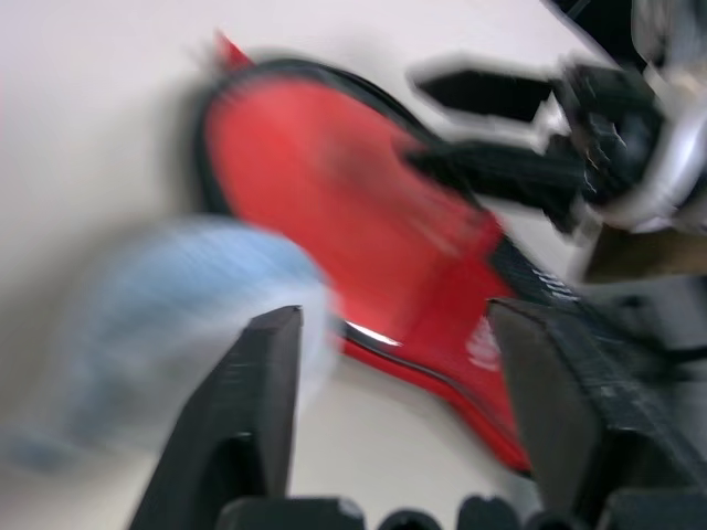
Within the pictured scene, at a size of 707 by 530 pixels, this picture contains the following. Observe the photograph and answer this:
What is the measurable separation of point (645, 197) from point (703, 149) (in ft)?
0.099

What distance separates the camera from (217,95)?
216 mm

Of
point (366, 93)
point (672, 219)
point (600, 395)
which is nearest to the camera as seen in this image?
point (600, 395)

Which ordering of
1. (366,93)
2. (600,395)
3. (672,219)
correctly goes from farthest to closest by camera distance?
1. (366,93)
2. (672,219)
3. (600,395)

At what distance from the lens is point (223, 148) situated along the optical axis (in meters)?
0.205

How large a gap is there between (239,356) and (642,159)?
18.3cm

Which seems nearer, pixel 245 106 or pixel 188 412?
pixel 188 412

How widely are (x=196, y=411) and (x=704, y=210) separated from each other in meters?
0.224

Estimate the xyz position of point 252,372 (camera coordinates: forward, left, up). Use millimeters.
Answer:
(71, 16, -17)

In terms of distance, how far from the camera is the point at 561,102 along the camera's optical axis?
200mm

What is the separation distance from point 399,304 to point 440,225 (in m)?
0.064

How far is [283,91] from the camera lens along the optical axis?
0.241 metres

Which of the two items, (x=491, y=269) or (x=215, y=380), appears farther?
(x=491, y=269)

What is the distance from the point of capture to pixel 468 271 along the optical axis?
24.9 centimetres

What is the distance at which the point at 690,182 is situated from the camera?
0.602 ft

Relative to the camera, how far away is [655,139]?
0.584 ft

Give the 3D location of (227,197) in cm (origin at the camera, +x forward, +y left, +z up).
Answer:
(19.4, 5.7, 3.1)

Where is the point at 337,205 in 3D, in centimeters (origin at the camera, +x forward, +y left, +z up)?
(22.8, 0.8, 3.2)

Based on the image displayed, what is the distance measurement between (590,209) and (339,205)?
11.9cm

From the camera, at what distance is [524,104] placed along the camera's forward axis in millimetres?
226

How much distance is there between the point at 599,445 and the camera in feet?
0.211

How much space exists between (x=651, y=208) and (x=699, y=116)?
0.040 meters
